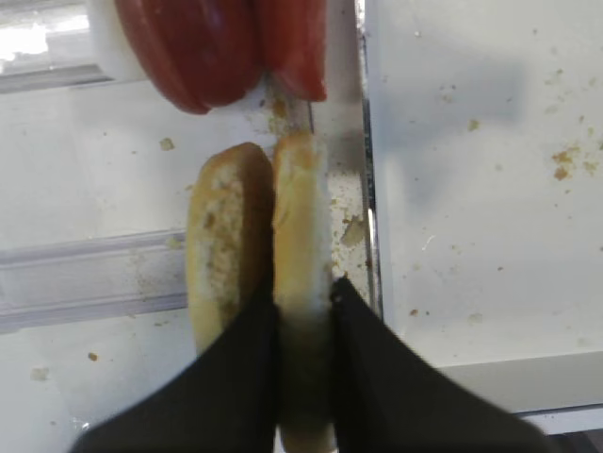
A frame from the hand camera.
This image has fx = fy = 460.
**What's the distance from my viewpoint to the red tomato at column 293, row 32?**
12.5 centimetres

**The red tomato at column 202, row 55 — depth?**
13.3 centimetres

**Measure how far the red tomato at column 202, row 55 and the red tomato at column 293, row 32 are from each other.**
2.8 centimetres

